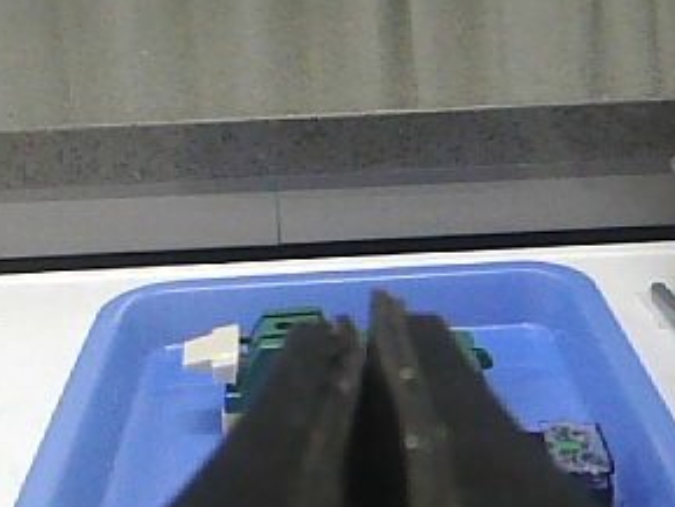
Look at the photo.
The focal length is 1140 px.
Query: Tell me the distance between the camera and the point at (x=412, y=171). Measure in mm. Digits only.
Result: 724
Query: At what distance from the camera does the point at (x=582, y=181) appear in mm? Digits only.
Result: 726
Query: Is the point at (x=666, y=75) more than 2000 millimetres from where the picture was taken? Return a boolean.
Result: False
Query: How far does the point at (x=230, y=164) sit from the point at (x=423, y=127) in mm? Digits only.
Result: 124
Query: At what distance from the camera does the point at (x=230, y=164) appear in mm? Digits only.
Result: 721
